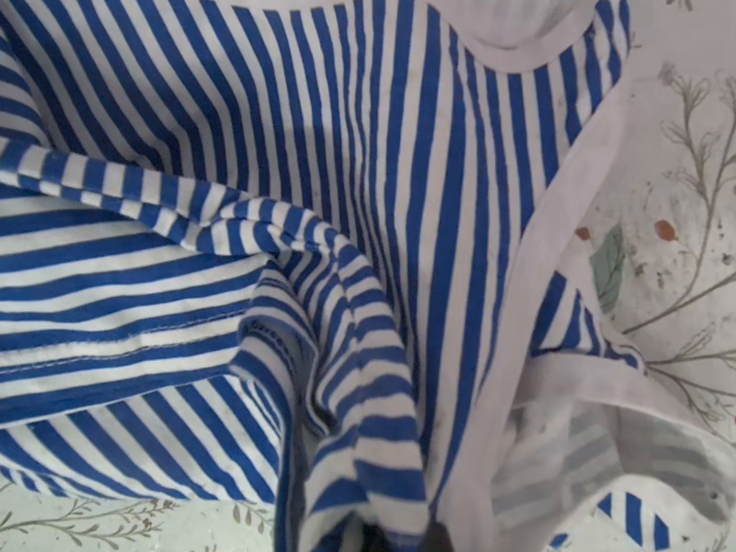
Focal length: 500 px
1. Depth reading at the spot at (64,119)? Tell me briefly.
Somewhere near 19.5 centimeters.
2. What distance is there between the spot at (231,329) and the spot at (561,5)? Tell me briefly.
Approximately 16.1 centimeters.
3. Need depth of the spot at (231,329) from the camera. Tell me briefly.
About 17.3 centimeters.
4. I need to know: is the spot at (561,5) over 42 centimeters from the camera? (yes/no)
No.
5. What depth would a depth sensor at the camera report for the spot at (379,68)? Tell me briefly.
The depth is 17.8 centimeters.
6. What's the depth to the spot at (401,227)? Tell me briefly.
About 16.1 centimeters.
